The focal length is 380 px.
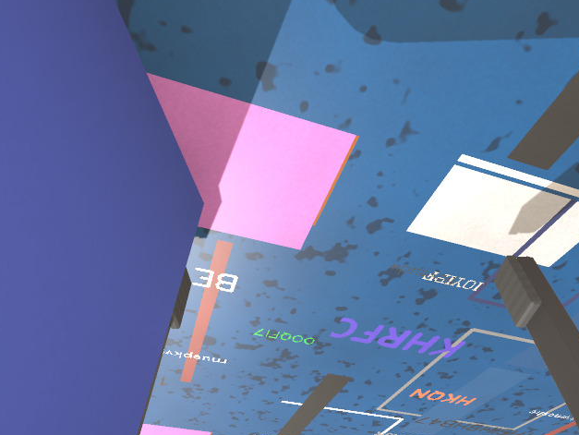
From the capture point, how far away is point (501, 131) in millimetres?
81

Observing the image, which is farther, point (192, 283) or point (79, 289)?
point (192, 283)

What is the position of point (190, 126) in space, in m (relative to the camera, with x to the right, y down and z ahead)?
(-0.021, -0.020, 0.081)

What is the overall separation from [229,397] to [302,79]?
0.501 ft

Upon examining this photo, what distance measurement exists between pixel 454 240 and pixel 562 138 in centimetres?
3.5

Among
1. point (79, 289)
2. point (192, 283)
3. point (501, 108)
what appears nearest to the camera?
point (79, 289)

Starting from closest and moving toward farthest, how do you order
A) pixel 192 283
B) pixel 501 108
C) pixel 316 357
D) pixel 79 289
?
pixel 79 289
pixel 501 108
pixel 192 283
pixel 316 357

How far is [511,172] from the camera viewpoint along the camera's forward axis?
8.8cm

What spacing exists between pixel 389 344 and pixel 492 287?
44 mm

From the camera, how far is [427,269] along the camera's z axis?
0.111 metres

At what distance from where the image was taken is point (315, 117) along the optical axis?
7.9cm

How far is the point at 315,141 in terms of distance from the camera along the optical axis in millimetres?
83

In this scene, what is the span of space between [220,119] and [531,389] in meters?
0.175

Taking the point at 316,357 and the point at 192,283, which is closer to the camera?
the point at 192,283

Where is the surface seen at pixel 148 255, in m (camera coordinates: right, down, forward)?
(-0.024, 0.006, 0.064)

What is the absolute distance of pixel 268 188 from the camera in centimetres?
9.2

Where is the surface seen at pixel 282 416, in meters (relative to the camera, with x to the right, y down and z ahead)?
(-0.004, 0.099, 0.188)

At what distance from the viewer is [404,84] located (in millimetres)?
74

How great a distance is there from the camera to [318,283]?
11.7 centimetres

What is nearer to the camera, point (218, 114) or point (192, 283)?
point (218, 114)

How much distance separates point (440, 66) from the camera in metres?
0.072

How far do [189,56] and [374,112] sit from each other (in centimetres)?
3.8

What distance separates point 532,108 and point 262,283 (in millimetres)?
83
